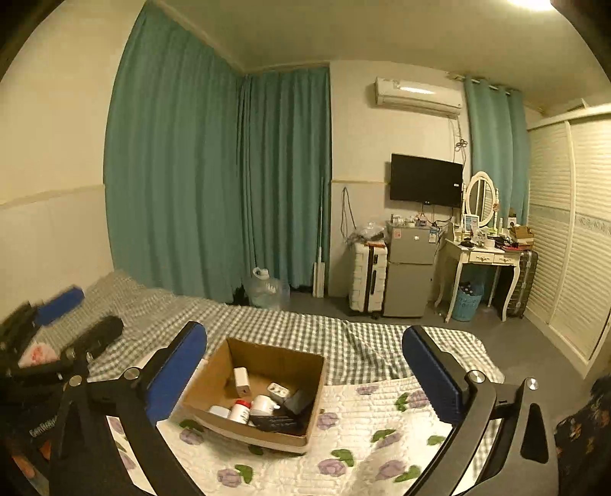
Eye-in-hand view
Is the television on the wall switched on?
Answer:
No, its screen is dark.
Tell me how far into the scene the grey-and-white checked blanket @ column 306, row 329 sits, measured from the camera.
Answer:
0.65 meters.
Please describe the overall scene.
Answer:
This is a bedroom seen from above a bed, with a gripper's dark arms and blue pads in the foreground. An open cardboard box holding several small items sits on a floral cover on the bed. Behind it are long curtains, a suitcase, a small fridge, a wall-mounted screen and a dressing table.
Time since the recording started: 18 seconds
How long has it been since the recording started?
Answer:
18 seconds
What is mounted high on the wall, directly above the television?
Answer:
It is a white air conditioner.
